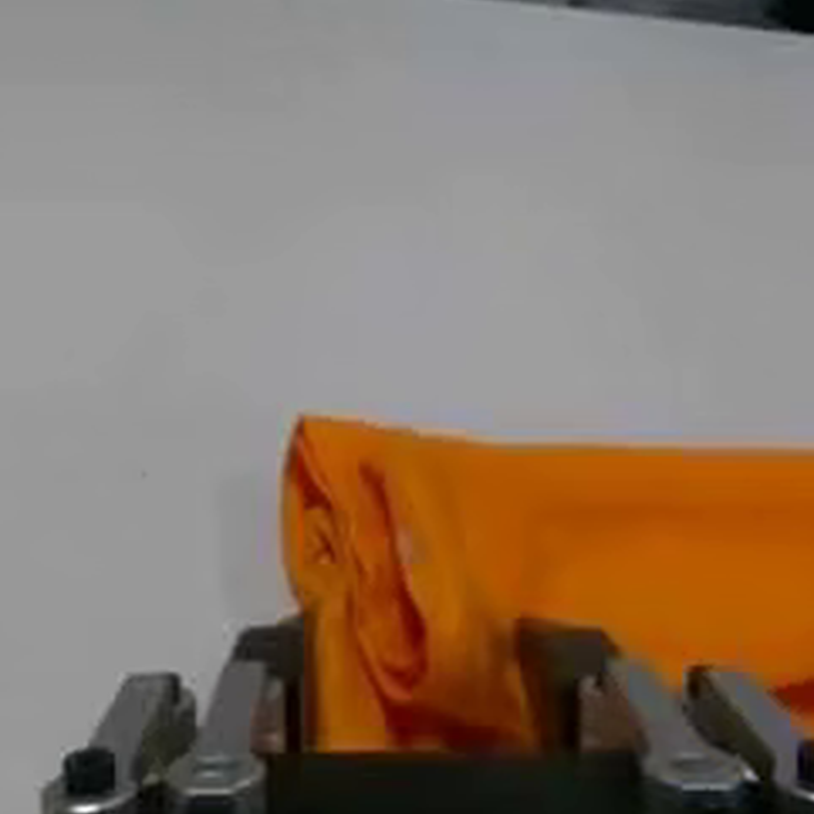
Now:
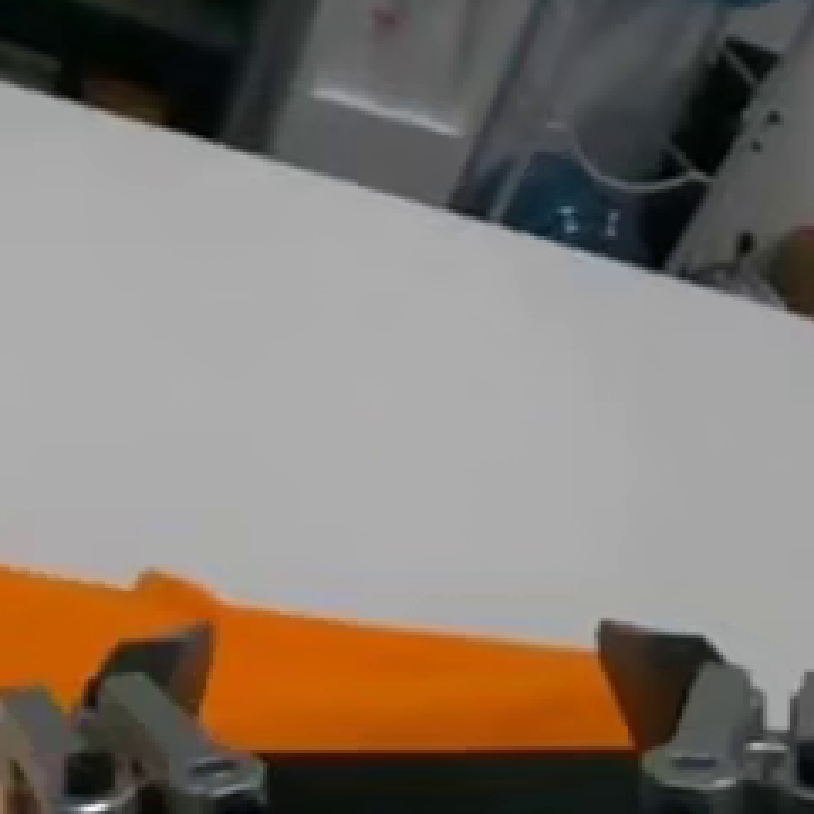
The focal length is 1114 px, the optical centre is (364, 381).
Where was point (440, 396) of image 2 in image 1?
[535, 143]
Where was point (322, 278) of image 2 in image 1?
[392, 65]
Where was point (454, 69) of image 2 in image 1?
out of view
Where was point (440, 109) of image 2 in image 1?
hidden
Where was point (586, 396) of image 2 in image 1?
[697, 131]
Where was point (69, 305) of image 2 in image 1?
[127, 106]
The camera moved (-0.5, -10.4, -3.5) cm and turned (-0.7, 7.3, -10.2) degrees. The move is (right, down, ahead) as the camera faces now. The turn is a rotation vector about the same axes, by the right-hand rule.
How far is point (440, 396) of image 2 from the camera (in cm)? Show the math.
Match in image 1: (535, 143)
Lens distortion: small
Corrected for the turn = (535, 143) rotated by (0.7, -7.3, 10.2) degrees = (433, 153)
Disparity in y = 153 - 396 = -243 px
Pixels from centre = 153 - 381 = -228 px
Depth = (focal length * move down - pixels from centre * move ahead) / disparity = (1114 * (-10.4) - (-228) * (-3.5)) / (-243) = (-11585.6 - 798) / (-243) = -12383.6 / (-243) = 51.0 cm
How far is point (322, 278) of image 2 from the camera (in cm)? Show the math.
Match in image 1: (392, 65)
Lens distortion: small
Corrected for the turn = (392, 65) rotated by (0.7, -7.3, 10.2) degrees = (307, 47)
Disparity in y = 47 - 278 = -231 px
Pixels from centre = 47 - 381 = -334 px
Depth = (focal length * move down - pixels from centre * move ahead) / disparity = (1114 * (-10.4) - (-334) * (-3.5)) / (-231) = (-11585.6 - 1169) / (-231) = -12754.6 / (-231) = 55.2 cm
